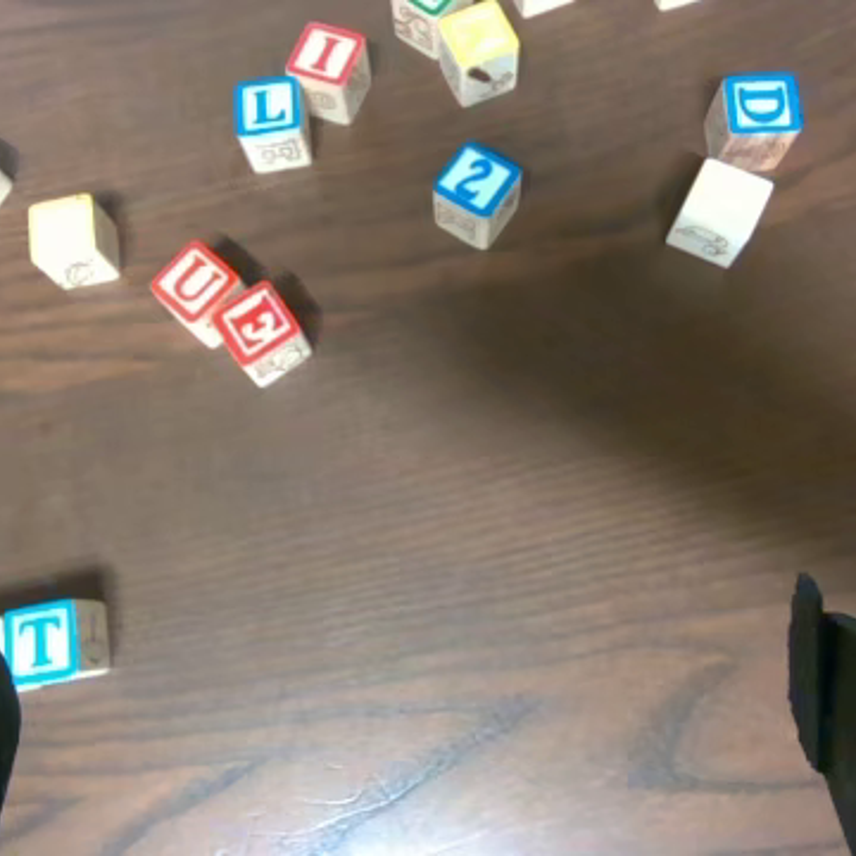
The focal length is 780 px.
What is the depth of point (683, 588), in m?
0.32
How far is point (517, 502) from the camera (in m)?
0.33
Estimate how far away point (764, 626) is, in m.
0.31
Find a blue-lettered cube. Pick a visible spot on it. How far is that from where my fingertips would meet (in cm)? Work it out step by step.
Where the fingertips would meet: pixel (390, 708), depth ≈ 9.5 cm
Blue-lettered cube: pixel (476, 200), depth ≈ 33.6 cm
Forward = object depth − fingertip depth = 33.6 − 9.5 = 24.1 cm
Right of the fingertips ≈ 3.7 cm
Down from the fingertips ≈ -13.2 cm
Total distance = √(forward² + right² + down²) = √(24.1² + 3.7² + (-13.2)²) = 27.7 cm
